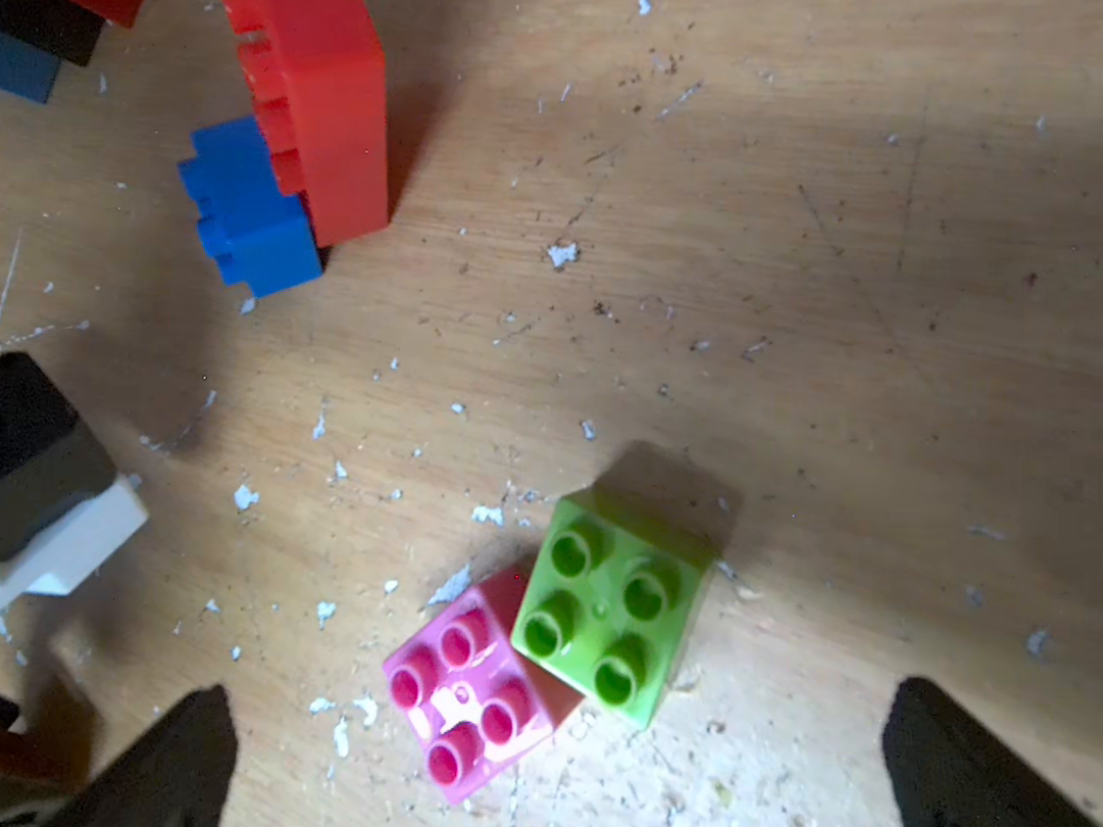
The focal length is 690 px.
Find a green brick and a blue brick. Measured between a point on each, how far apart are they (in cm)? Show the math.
Green brick: at (621, 573), depth ≈ 13.2 cm
Blue brick: at (254, 228), depth ≈ 16.4 cm
Offset in the image plane ≈ 10.7 cm
Depth offset = 16.4 - 13.2 = 3.2 cm
Total distance = √(offset in the image plane² + depth offset²) = √(10.7² + 3.2²) = 11.2 cm
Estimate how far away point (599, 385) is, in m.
0.16
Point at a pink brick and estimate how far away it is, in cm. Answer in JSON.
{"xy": [479, 700], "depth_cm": 14.4}
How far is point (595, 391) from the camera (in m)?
0.16
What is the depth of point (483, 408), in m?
0.17
